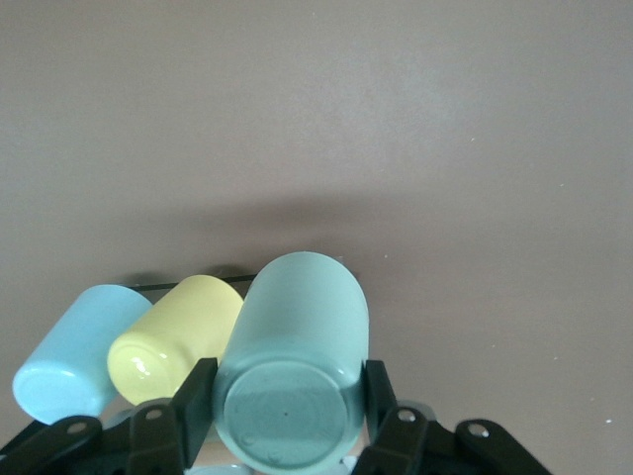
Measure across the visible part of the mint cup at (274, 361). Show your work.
Real span ≈ 5.2 cm
Edges: (221, 358), (361, 368)
Span in pixels = √((361 − 221)² + (368 − 358)²) = 140 px
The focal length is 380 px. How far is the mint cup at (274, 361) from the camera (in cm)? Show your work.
Distance from the camera = focal length × real span / span in pixels = 380 × 5.2 / 140 = 14.1 cm
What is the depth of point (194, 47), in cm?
34.2
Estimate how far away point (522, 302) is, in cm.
38.7
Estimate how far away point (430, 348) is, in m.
0.40
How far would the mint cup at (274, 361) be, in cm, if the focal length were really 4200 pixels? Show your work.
Distance from the camera = focal length × real span / span in pixels = 4200 × 5.2 / 140 = 156.0 cm
